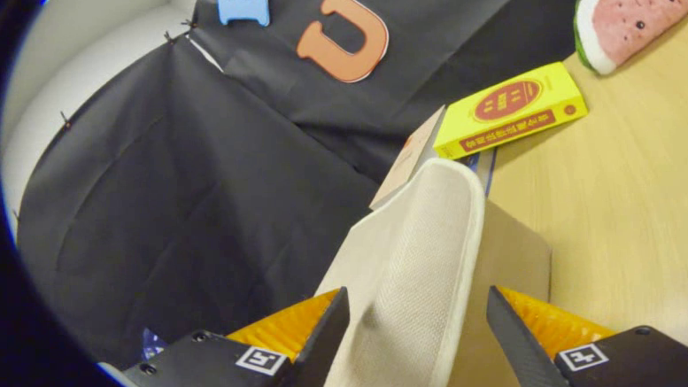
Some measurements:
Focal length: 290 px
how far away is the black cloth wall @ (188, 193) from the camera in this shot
97.0 centimetres
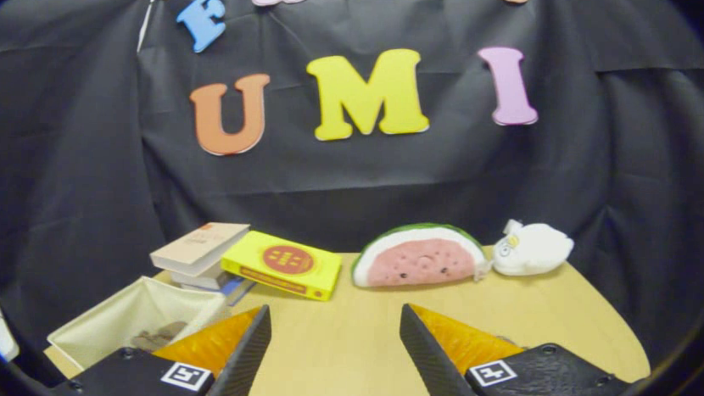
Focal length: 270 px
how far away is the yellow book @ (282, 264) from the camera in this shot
57.9 centimetres
